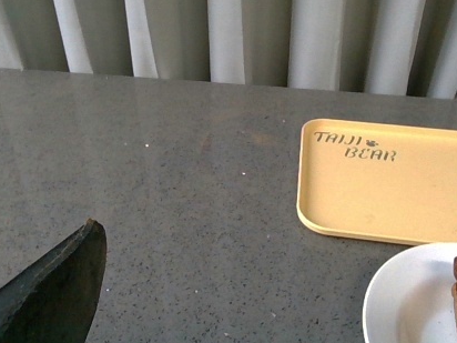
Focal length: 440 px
Gripper needs to go left or right to reach the plate near x=409, y=320? Tell me briefly.
Pretty sure it's right.
Should the gripper go up or down in the onboard camera view so it's aimed squarely at the plate near x=409, y=320? Tell me briefly.
That's a move down.
The plate near x=409, y=320 — depth? Answer in metres. Tell me briefly.
I'd say 0.350m.
